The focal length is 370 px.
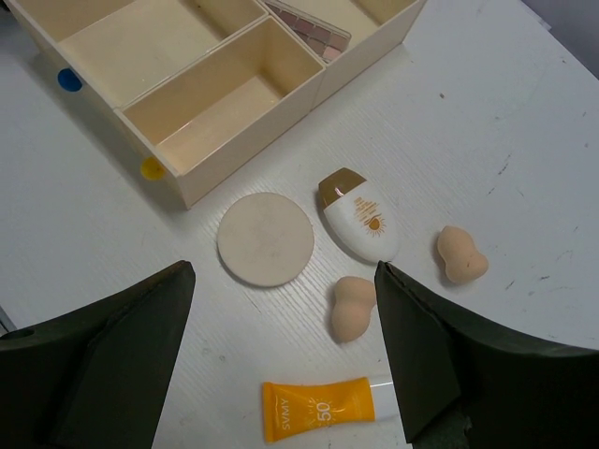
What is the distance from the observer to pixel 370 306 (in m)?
0.313

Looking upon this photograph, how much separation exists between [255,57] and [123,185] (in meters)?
0.180

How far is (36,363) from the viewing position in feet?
0.198

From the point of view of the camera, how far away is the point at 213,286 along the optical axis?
1.062 feet

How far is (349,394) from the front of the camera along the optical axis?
296 millimetres

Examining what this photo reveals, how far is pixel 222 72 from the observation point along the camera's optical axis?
34.3 centimetres

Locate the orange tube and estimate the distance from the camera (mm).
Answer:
[318,409], 287 mm

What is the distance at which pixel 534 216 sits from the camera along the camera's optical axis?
15.98 inches

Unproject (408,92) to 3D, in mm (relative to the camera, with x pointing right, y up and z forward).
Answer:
(127, 161, 425)

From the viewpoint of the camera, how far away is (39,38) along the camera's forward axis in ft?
1.007

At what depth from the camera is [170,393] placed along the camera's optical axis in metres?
0.294

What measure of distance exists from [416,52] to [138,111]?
33.5cm

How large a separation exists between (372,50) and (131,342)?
383 millimetres

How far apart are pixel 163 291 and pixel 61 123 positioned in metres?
0.315

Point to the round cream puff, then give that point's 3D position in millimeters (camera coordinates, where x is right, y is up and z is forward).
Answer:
(266, 238), at (-30, -8, 335)

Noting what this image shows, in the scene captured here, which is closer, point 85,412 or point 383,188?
point 85,412

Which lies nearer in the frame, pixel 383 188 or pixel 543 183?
pixel 383 188

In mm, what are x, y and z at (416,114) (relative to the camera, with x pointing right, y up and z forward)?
(133, 132, 418)

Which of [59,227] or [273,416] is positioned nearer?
[273,416]
